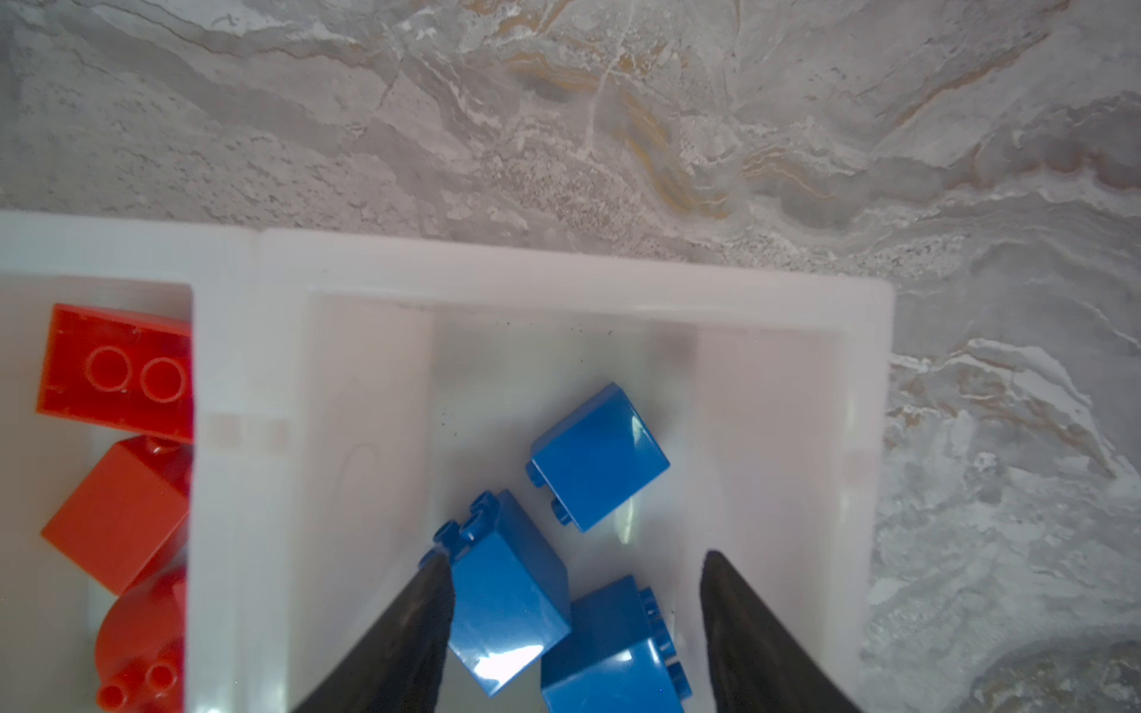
Q: Suppose a robot must pull the red lego at pixel (116, 360), not push it, so it ends up further off-centre in the image. Which side of the red lego at pixel (116, 360) should the gripper hold, left or right?
A: left
Q: If this image were mirrored left-to-right, would the red lego at pixel (116, 360) then be to the right or left of the blue brick at pixel (596, 456)?
A: right
